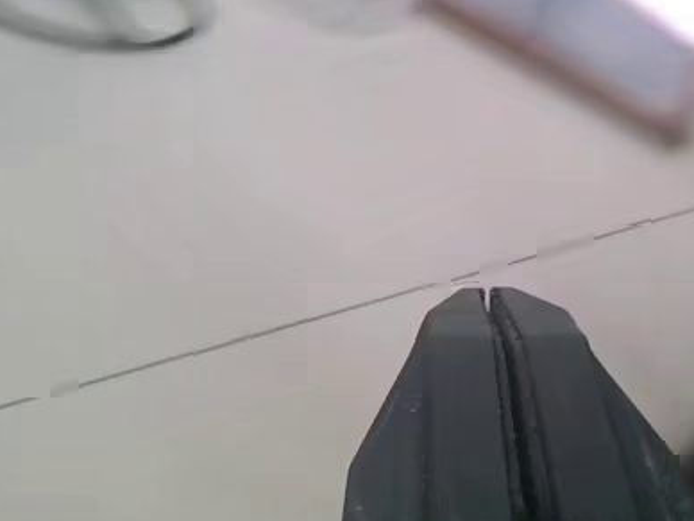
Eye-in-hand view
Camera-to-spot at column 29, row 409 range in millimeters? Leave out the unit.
210

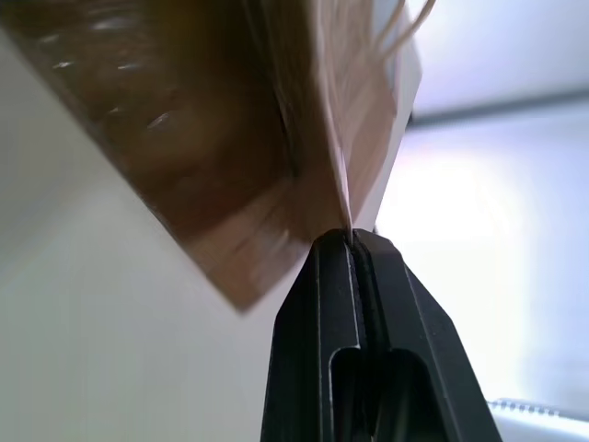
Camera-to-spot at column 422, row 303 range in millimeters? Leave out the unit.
64

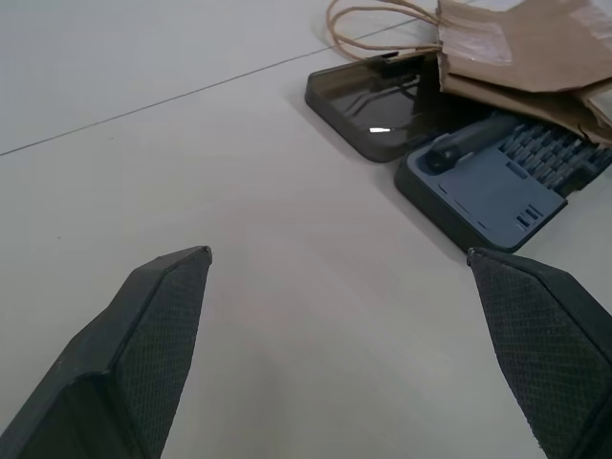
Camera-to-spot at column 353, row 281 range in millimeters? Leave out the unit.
179

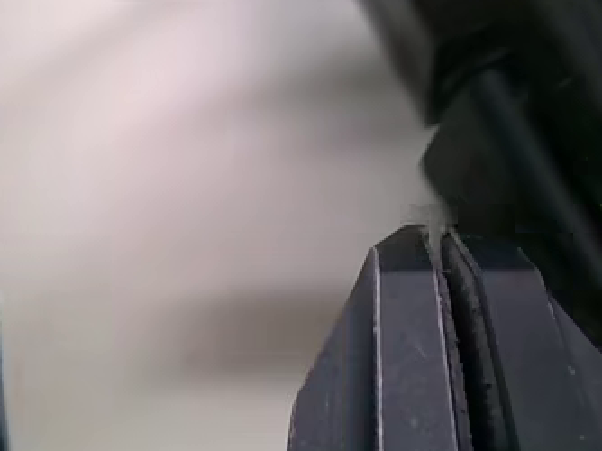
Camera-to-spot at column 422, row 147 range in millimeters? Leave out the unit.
113

